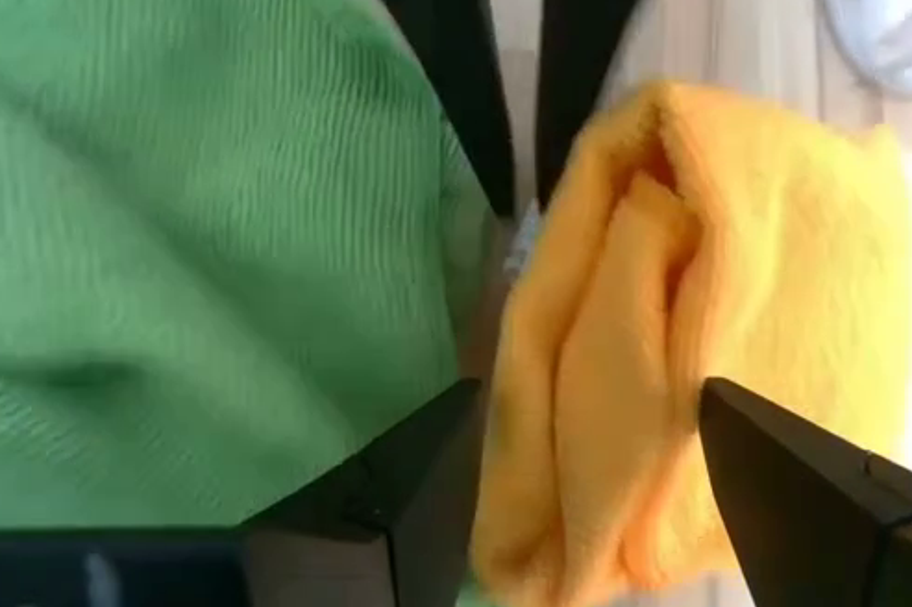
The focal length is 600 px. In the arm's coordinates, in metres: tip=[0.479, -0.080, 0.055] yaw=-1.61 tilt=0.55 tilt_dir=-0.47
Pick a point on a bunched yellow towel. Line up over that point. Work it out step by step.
Bunched yellow towel: at (698, 313)
Going straight down, the gripper lands at: (602, 398)
Offset right in the picture: about 0.013 m
Offset up in the picture: about 0.015 m
Picture right, in the arm's axes = (cos(yaw), sin(yaw)) = (cos(-1.61), sin(-1.61)) = (-0.039, -0.999)
Picture up, in the arm's axes = (-sin(yaw), cos(yaw)) = (0.999, -0.039)
Move = offset right * picture right + offset up * picture up = 0.013 * (-0.039, -0.999) + 0.015 * (0.999, -0.039) = (0.014, -0.014) m
Target = tip + move = (0.479, -0.080) + (0.014, -0.014) = (0.493, -0.094) m
Length of the move = sqrt(0.014^2 + (-0.014)^2) = 0.01980 m
Already lined up (within 0.02 m)? 0.01980 < 0.02, so yes
